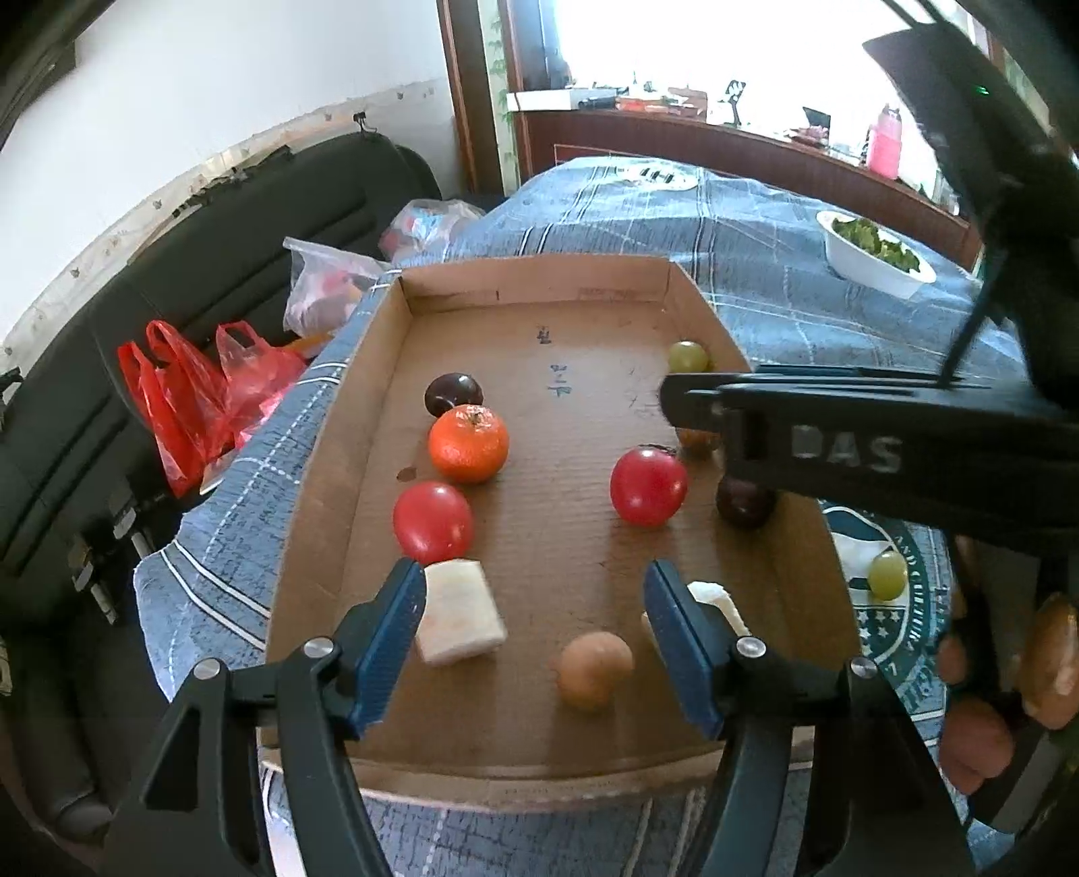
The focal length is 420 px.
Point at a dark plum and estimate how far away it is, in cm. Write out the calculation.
Location: (454, 393)
Edge pixels: (424, 400), (479, 384)
Apparent span = √((479 − 424)² + (400 − 384)²) = 57 px
Real span ≈ 2.9 cm
Distance = focal length × real span / apparent span = 420 × 2.9 / 57 = 21.4 cm
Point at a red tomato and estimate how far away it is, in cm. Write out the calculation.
Location: (432, 521)
Edge pixels: (393, 530), (472, 512)
Apparent span = √((472 − 393)² + (530 − 512)²) = 81 px
Real span ≈ 3.1 cm
Distance = focal length × real span / apparent span = 420 × 3.1 / 81 = 16.1 cm
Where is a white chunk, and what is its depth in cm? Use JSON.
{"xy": [459, 619], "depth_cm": 12.5}
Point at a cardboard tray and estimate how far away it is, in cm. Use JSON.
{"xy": [540, 324], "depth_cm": 26.5}
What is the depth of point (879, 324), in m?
0.26
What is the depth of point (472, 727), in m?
0.12
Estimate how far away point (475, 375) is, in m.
0.24
